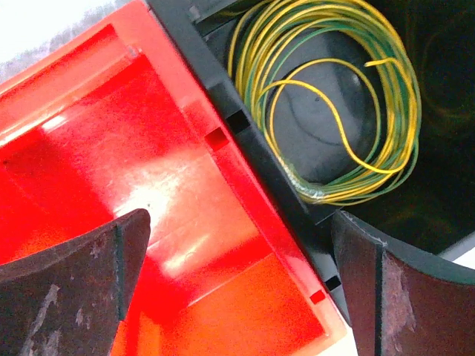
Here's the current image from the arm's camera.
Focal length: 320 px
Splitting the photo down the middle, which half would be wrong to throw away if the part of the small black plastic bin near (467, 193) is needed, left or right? right
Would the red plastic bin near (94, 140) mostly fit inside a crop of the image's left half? yes
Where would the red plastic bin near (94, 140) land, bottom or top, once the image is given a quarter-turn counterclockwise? bottom
